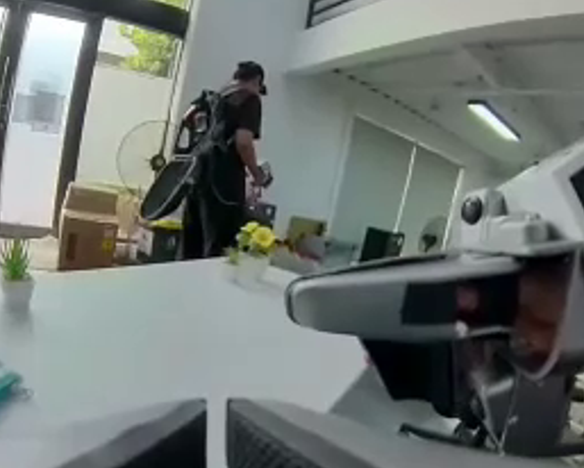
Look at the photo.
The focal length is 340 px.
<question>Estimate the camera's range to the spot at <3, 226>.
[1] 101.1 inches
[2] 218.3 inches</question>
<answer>[1]</answer>
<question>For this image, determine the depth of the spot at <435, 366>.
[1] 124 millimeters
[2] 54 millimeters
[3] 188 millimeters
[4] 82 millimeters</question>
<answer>[3]</answer>
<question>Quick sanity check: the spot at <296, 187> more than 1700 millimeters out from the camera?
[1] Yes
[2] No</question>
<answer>[1]</answer>
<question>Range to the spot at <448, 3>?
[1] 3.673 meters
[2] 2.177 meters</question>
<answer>[2]</answer>
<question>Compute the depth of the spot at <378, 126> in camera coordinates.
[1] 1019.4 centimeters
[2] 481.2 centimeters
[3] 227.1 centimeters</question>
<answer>[2]</answer>
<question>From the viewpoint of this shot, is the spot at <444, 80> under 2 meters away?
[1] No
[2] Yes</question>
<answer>[1]</answer>
